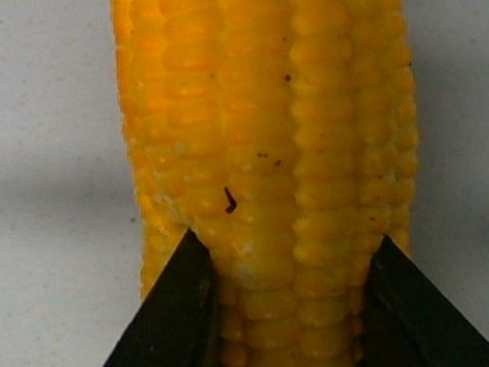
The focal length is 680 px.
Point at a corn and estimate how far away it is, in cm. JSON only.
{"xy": [266, 100], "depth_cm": 8.4}
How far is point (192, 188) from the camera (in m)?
0.087
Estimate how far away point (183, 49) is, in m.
0.087
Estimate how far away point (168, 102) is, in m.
0.088
